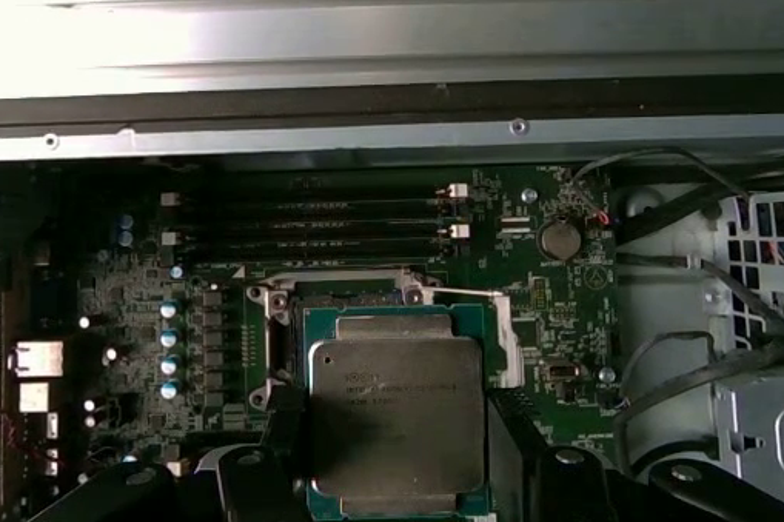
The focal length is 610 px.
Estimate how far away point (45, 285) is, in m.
0.317
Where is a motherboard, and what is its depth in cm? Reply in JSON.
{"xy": [396, 293], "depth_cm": 31.7}
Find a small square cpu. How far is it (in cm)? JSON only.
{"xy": [396, 382], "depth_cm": 15.3}
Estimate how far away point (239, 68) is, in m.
0.342
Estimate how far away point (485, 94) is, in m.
0.178
